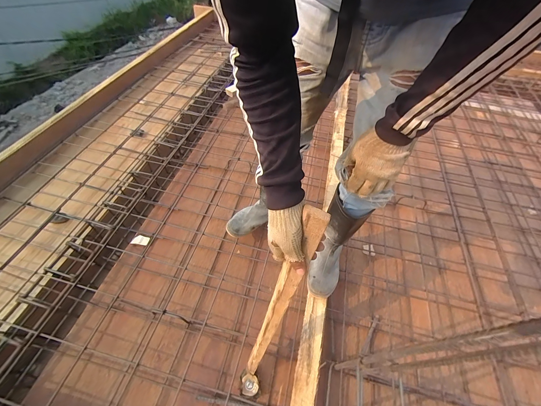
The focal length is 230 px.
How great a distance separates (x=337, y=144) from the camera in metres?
1.329

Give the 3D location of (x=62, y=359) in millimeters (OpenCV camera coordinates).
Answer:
(-660, 497, 743)

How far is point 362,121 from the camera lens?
480mm

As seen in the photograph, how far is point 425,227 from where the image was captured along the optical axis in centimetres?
114.2

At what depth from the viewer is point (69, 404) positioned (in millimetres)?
679

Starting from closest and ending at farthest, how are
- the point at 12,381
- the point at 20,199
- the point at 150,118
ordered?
the point at 12,381
the point at 20,199
the point at 150,118

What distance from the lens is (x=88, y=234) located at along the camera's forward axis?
98.7 cm

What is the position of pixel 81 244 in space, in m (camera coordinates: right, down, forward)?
(-0.763, 0.167, 0.947)

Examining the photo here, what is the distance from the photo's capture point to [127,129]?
1474 mm

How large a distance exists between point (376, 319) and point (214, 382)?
59.5cm

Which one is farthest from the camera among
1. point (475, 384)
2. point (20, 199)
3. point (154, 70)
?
point (154, 70)

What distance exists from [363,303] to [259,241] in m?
0.481

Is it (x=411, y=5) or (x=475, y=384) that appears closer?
(x=411, y=5)

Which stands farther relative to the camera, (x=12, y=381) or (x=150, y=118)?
(x=150, y=118)

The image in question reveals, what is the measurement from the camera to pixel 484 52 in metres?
0.239

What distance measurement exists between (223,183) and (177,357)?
2.503 feet

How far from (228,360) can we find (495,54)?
92.7cm

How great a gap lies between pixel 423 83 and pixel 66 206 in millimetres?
1334

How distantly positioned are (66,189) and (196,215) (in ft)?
2.083

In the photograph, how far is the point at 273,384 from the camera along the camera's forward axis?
738mm

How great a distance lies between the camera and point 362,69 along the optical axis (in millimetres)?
496

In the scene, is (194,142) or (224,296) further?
(194,142)

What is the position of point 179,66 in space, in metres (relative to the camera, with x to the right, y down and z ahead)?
(-0.763, -1.143, 1.953)
